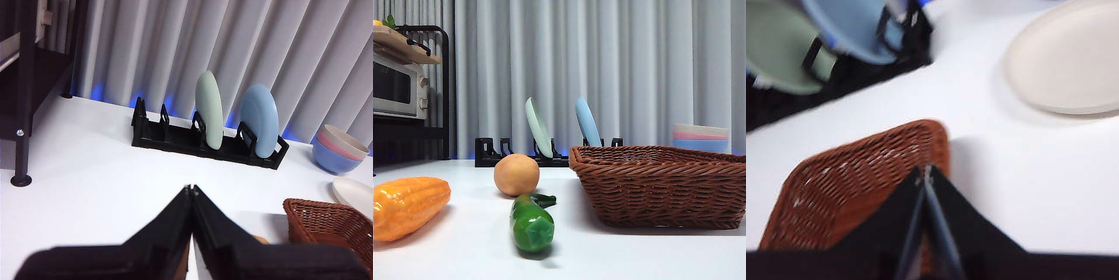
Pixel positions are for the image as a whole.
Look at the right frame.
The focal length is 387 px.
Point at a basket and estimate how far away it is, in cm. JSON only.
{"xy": [859, 180], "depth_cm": 43.4}
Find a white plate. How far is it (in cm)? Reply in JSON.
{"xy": [1099, 51], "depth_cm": 44.2}
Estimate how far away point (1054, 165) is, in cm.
36.6
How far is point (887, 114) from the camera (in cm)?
55.9
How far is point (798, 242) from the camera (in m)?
0.396
